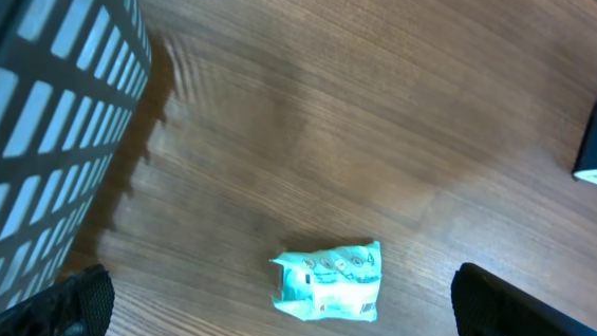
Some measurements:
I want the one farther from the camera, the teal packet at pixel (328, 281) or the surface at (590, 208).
The surface at (590, 208) is the farther one.
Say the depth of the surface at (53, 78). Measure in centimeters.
It's roughly 11.0 centimeters from the lens.
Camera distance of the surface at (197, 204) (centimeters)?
It's 32.7 centimeters away.
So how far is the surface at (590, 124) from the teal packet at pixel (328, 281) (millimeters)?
It comes to 361 millimeters.
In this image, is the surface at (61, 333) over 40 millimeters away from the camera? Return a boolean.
True
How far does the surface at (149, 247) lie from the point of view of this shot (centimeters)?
Looks like 32.1 centimeters.
